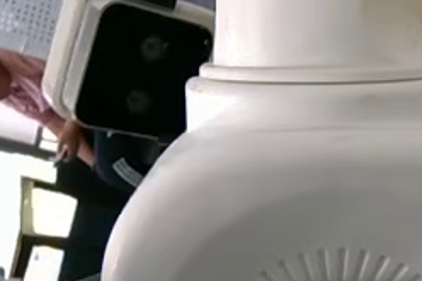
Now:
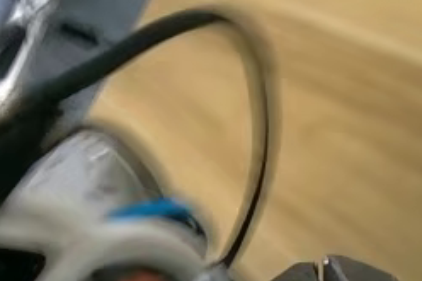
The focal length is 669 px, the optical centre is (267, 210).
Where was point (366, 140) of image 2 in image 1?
out of view
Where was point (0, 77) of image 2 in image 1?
hidden
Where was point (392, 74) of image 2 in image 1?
out of view
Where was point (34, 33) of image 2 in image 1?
out of view
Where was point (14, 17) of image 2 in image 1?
out of view
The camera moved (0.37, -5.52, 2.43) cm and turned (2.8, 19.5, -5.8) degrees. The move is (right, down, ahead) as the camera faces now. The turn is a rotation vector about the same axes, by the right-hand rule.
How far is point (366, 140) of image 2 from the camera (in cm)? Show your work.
Match in image 1: out of view, so can't triangulate
Depth: about 43.1 cm
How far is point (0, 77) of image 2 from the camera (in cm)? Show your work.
Match in image 1: hidden, so can't triangulate
Depth: about 100.1 cm
